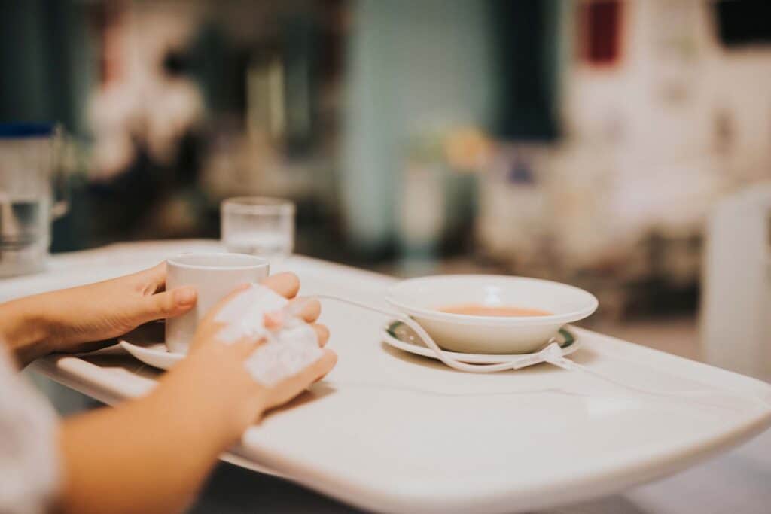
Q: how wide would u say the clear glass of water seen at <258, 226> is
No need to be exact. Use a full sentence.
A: The real width of the clear glass of water seen at <258, 226> is roughly 6 cm.
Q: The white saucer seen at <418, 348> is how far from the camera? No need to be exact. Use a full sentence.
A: In this image, the depth of the white saucer seen at <418, 348> is roughly 89 cm.
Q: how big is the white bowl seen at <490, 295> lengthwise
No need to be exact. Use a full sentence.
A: The real-world length of the white bowl seen at <490, 295> comes to approximately 17 cm.
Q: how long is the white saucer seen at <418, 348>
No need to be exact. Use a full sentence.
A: Tip to tip, the white saucer seen at <418, 348> measures about 16 cm.
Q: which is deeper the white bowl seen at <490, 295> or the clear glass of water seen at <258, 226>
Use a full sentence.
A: Checking the white bowl seen at <490, 295> against the clear glass of water seen at <258, 226>, the farther from the camera turns out to be the clear glass of water.
